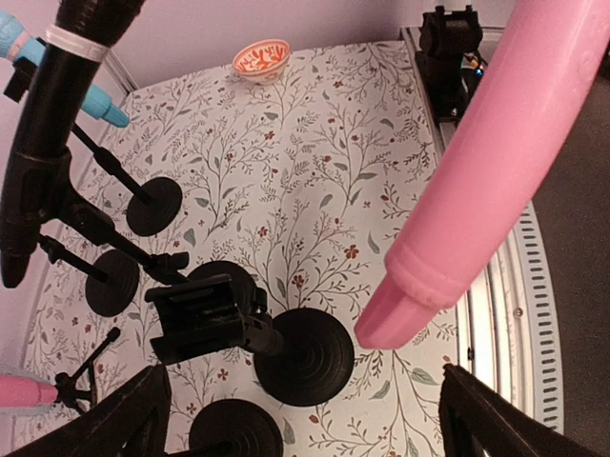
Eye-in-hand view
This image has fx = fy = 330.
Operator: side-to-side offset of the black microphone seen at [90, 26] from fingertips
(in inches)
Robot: Maybe 4.1 in left.
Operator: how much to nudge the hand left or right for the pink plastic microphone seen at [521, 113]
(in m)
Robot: Estimate: 0.061 m right.
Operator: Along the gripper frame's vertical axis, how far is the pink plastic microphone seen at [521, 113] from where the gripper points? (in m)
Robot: The gripper should go 0.084 m up.
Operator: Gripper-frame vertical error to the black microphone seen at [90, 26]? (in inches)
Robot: You'd move 4.9 in up.
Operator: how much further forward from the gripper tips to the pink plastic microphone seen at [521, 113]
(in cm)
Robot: Roughly 1.7 cm ahead of the tips.
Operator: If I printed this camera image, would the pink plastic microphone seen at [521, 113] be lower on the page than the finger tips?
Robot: No.
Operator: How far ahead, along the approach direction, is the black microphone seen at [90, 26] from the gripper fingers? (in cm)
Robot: 8.2 cm more.
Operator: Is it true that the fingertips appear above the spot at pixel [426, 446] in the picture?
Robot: Yes.
